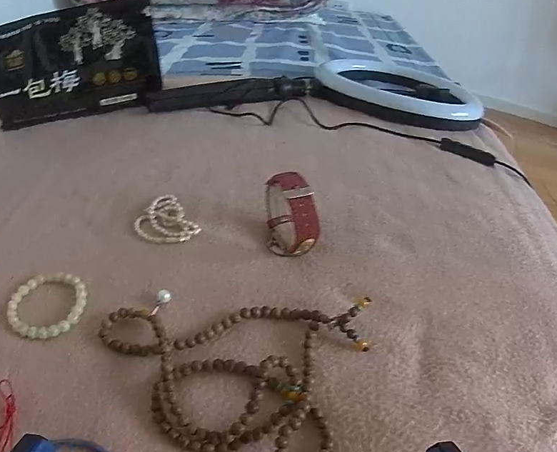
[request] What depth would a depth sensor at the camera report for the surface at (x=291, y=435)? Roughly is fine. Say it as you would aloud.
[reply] Twenty centimetres
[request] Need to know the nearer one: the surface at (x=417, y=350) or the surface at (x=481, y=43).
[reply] The surface at (x=417, y=350)
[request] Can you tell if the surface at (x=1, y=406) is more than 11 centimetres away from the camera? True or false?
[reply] True
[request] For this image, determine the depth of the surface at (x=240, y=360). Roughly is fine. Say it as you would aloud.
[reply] Twenty-four centimetres
